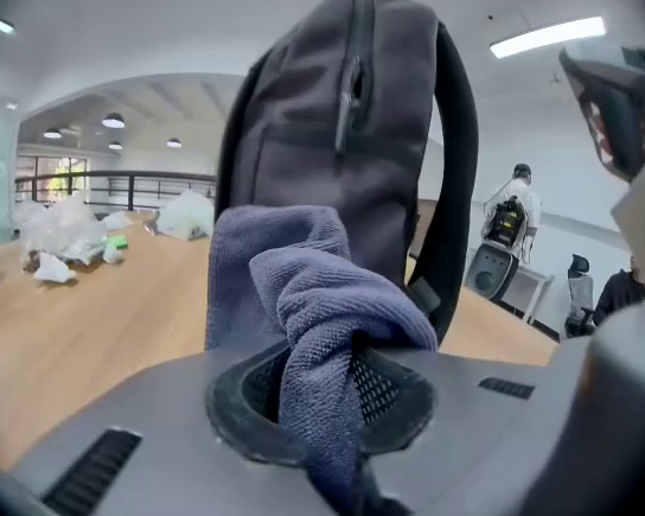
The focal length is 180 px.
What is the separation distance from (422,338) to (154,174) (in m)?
2.527

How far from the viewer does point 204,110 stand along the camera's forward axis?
12.385 feet

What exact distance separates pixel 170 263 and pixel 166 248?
88mm

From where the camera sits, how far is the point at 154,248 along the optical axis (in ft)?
0.966

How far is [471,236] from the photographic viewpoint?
8.609 ft

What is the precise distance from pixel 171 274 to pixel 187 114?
22.266 feet

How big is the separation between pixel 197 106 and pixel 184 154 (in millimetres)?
1754

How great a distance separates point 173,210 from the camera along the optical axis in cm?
37.1

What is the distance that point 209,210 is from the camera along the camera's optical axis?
44.1 centimetres

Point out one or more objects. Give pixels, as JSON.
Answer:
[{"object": "blue-grey cloth", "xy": [314, 294]}]

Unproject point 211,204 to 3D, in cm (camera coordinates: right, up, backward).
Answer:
(-32.6, 15.3, -45.9)

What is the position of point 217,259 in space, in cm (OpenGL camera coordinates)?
(-7.2, -0.2, -11.3)

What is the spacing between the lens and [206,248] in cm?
36.3

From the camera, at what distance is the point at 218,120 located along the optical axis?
4362 millimetres

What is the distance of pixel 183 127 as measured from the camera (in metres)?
3.953
